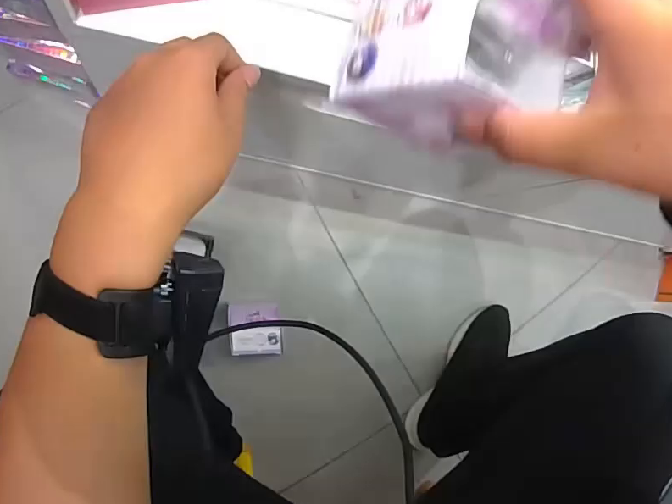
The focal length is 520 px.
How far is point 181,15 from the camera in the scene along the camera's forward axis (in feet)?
1.258

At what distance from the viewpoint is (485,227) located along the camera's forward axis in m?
0.965

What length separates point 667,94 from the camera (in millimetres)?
149

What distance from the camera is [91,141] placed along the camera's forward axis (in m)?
0.266

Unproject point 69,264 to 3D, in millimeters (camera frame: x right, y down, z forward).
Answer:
(-137, 10, 242)

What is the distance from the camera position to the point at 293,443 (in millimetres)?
831

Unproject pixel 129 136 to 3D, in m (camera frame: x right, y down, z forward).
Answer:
(-0.109, -0.057, 0.253)

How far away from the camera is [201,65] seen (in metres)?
0.274

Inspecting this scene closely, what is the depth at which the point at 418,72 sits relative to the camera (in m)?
0.193

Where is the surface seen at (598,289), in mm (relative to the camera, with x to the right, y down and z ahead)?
(574, 96, 1046)

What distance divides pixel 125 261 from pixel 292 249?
0.628 meters

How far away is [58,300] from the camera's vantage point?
0.239 m

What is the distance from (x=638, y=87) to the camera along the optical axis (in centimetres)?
15.5
